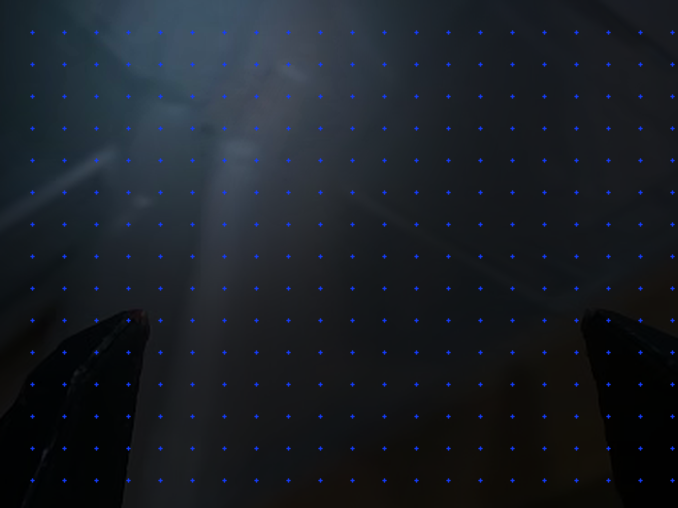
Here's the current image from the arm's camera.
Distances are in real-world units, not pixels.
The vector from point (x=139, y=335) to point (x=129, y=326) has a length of 5mm.
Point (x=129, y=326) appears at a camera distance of 98mm.
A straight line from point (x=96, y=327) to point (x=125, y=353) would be 6mm long.
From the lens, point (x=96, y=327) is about 93mm away.
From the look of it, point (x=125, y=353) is 96mm from the camera.
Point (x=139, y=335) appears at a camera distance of 104mm.
